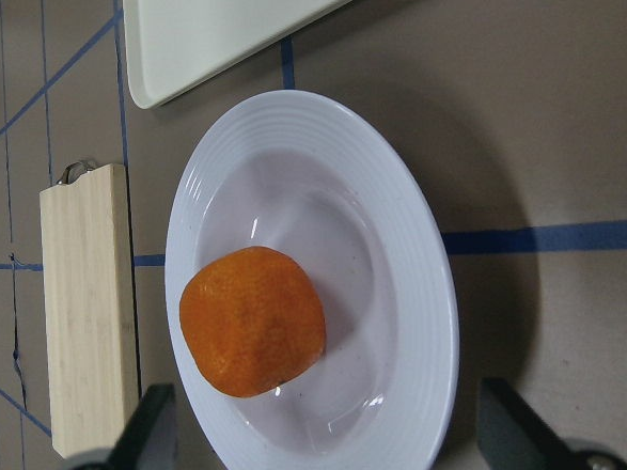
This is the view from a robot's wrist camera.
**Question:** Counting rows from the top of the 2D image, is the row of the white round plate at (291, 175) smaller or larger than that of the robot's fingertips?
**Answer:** smaller

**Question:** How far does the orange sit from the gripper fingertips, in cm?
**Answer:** 7.5 centimetres

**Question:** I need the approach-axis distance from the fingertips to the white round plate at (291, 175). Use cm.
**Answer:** 11.2 centimetres

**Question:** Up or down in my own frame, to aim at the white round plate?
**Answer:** up

